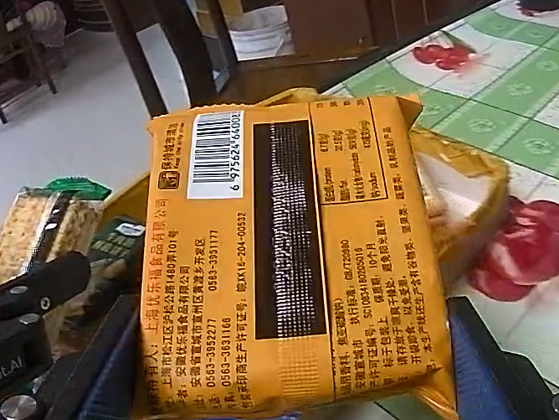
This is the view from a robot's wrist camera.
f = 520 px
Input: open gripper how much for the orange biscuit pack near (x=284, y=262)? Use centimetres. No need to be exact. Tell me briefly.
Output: roughly 7 cm
